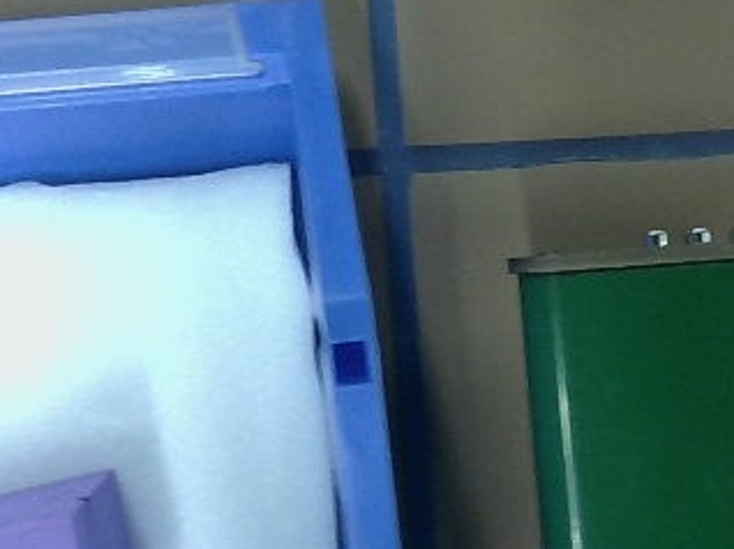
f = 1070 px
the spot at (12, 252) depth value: 35 cm
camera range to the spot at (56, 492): 33 cm
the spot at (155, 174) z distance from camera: 36 cm
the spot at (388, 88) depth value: 39 cm
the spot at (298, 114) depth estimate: 31 cm
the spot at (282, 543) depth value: 35 cm
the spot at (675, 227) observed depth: 40 cm
